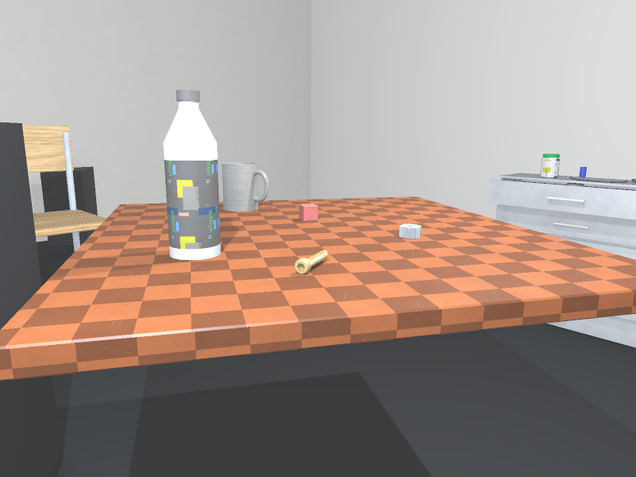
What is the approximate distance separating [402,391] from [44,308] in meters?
1.312

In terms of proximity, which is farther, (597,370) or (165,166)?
(597,370)

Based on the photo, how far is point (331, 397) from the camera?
1535 millimetres

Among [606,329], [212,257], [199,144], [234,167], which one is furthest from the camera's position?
[606,329]

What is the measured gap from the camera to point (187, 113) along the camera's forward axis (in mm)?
620

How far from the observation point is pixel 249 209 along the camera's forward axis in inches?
41.17

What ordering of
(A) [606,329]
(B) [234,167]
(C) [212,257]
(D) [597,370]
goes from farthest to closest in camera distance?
(A) [606,329]
(D) [597,370]
(B) [234,167]
(C) [212,257]

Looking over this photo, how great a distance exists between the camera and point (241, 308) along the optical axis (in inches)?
18.44

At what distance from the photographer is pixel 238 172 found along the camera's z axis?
102.1cm

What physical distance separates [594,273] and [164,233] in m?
0.642

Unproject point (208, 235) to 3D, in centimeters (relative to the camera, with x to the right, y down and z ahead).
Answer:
(-14.8, -0.4, 64.7)

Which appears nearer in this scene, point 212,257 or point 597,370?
point 212,257

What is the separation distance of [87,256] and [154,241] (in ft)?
0.371

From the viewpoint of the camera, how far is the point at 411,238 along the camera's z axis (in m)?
0.787

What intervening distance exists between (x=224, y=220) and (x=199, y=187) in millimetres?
308

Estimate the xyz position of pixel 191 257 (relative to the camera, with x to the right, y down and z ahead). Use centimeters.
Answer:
(-17.0, 2.5, 64.2)

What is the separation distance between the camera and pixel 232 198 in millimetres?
1035

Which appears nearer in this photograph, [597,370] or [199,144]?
[199,144]

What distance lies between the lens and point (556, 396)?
61.29 inches

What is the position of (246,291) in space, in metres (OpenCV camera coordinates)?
(-0.078, 0.057, 0.520)

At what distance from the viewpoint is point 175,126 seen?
62.0 centimetres

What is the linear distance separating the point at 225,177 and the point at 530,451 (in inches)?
42.18

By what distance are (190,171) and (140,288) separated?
0.173m
